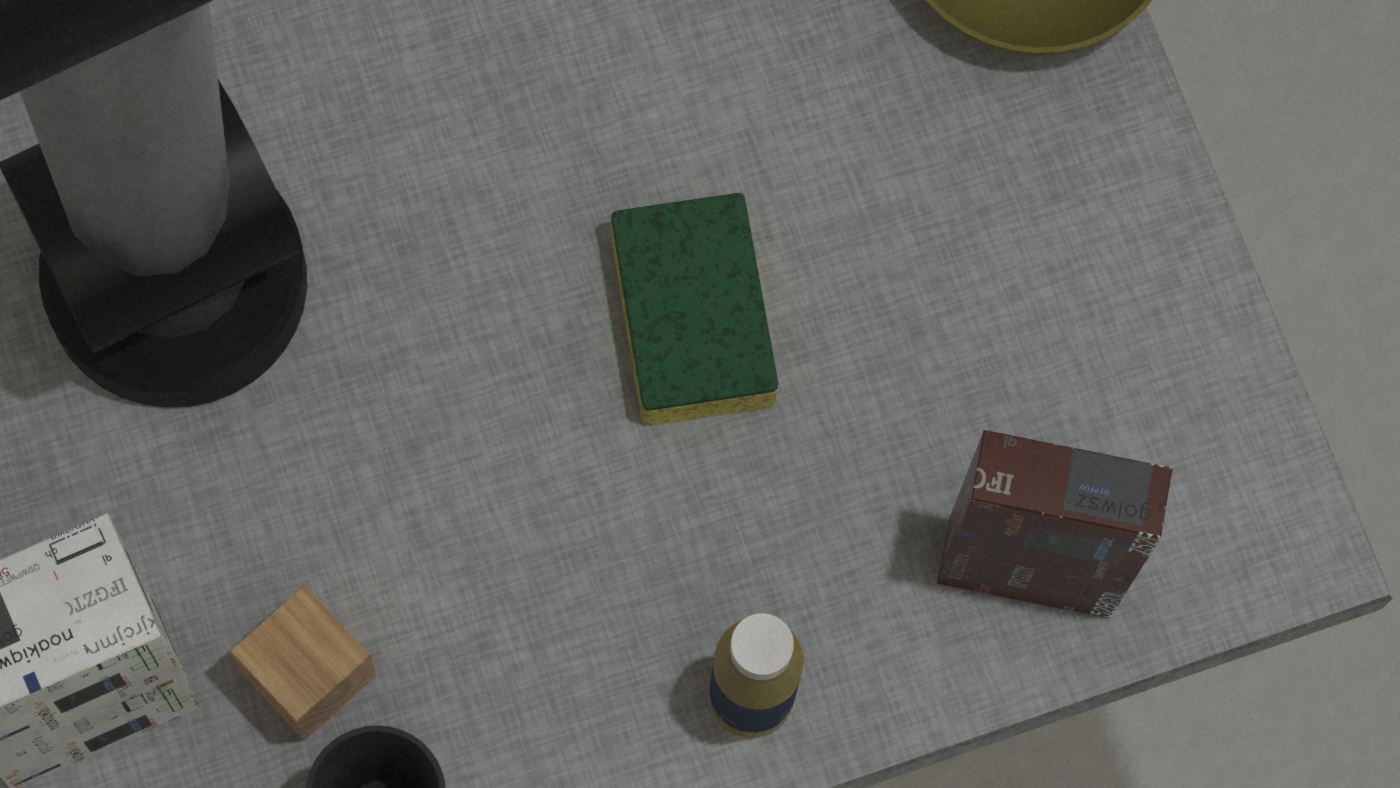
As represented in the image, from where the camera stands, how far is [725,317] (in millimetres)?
1779

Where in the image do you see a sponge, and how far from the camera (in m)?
(693,309), 1.780 m

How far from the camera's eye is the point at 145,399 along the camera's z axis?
5.830 feet

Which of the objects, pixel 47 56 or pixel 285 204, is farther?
pixel 285 204

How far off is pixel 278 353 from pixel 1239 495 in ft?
1.673

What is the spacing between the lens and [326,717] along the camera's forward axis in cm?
173.9

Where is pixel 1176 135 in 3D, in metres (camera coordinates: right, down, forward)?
(0.258, -0.140, 1.852)

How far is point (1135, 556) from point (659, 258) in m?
0.308

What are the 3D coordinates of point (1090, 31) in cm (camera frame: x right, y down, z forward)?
(21.1, -19.6, 184.5)

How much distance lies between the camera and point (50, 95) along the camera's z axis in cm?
127.6

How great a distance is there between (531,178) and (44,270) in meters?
0.262

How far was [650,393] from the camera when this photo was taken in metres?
1.766

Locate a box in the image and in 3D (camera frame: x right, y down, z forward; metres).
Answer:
(1053,524), at (0.168, 0.062, 1.626)

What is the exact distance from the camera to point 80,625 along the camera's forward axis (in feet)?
5.207

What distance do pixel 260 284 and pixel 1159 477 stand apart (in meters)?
0.483

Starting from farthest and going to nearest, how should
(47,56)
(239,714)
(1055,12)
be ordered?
(1055,12) > (239,714) > (47,56)

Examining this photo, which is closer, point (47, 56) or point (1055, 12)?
point (47, 56)

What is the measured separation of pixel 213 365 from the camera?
5.782 feet

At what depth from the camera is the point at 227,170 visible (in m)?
1.621
